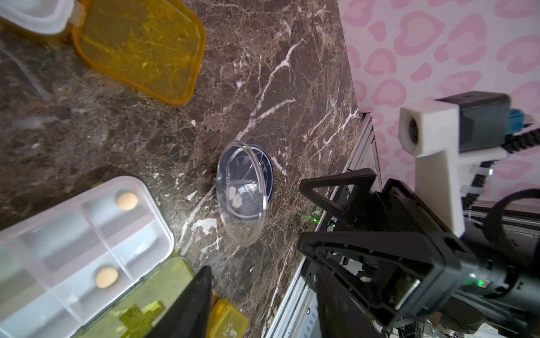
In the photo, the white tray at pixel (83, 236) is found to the left of the gripper.
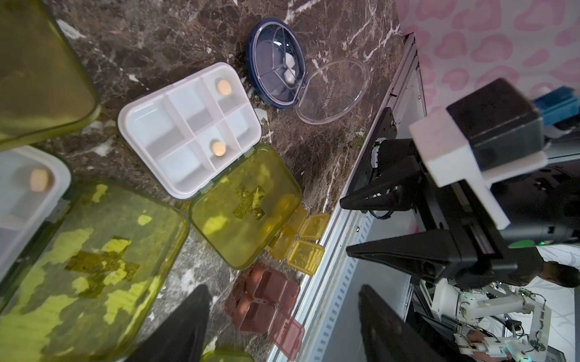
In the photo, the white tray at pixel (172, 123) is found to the left of the gripper.
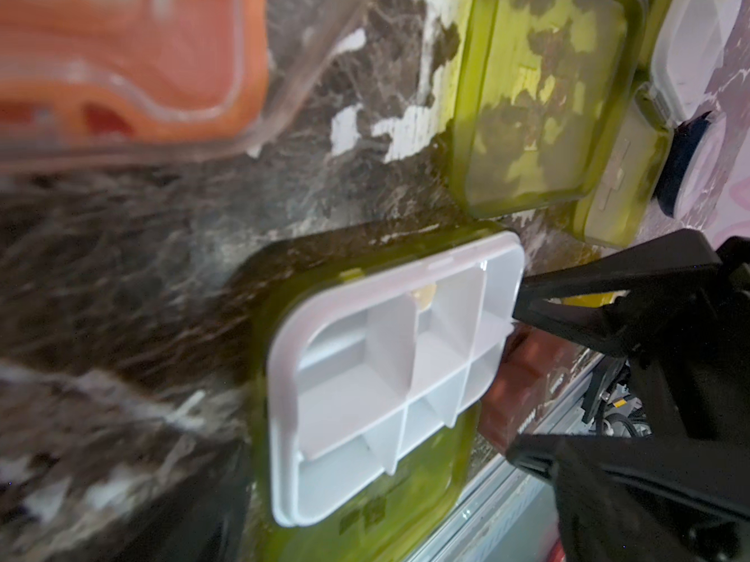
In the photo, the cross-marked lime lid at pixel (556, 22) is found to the right of the gripper.
